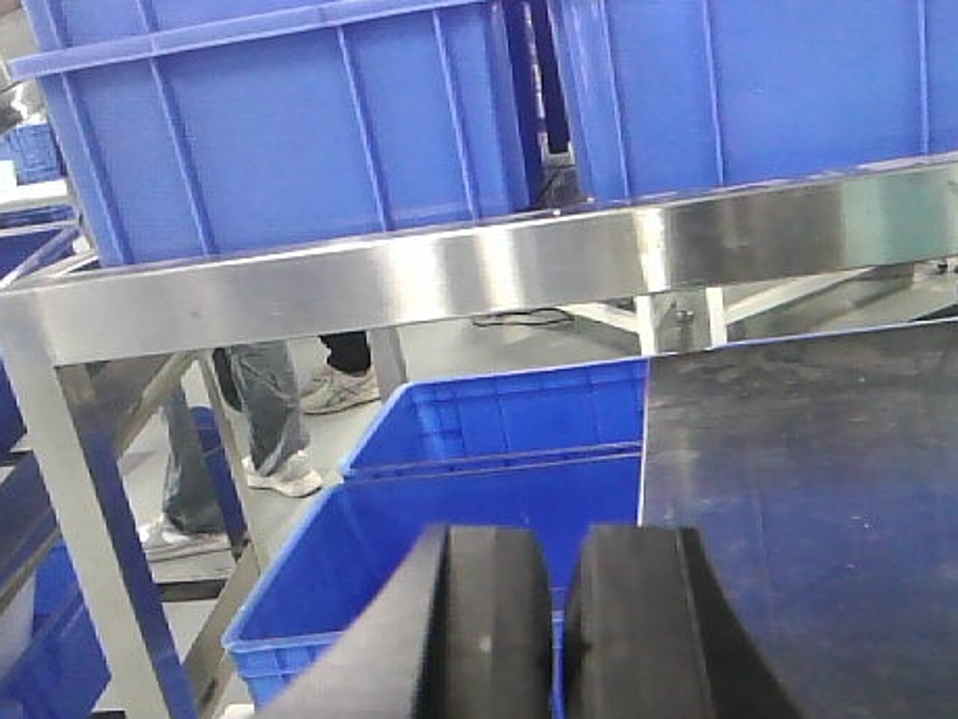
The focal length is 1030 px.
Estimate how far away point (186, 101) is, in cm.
71.3
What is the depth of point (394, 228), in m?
0.72
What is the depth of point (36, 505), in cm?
110.6
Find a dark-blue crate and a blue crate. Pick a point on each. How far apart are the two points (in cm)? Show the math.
Dark-blue crate: pixel (361, 113), depth ~ 69.9 cm
Blue crate: pixel (361, 530), depth ~ 117.9 cm
Gap across the image ~ 36.7 cm
Depth gap = 117.9 - 69.9 = 48.0 cm
Total distance = sqrt(gap across the image**2 + depth gap**2) = sqrt(36.7**2 + 48.0**2) = 60.4 cm
